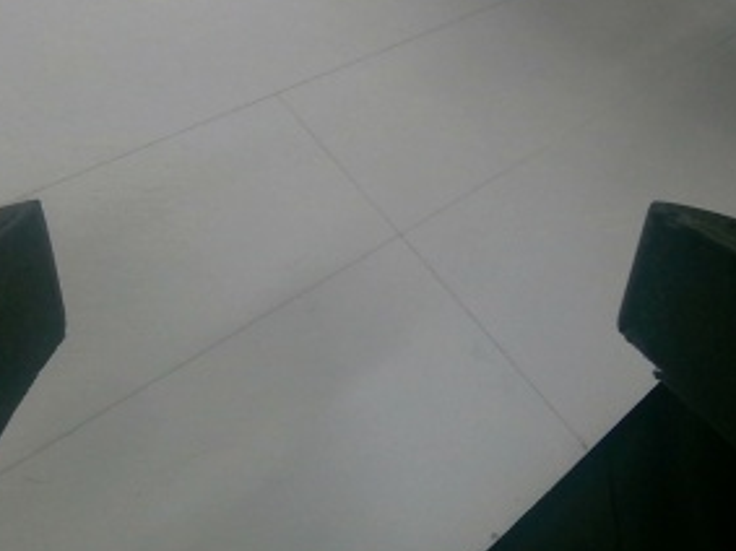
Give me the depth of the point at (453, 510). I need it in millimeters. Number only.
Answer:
193
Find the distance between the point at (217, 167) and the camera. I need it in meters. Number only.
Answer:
0.237
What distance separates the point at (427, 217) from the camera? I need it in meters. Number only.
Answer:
0.251
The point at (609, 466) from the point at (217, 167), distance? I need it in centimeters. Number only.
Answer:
19.2
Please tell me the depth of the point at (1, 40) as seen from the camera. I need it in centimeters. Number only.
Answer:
24.1
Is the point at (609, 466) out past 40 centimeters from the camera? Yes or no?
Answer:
No
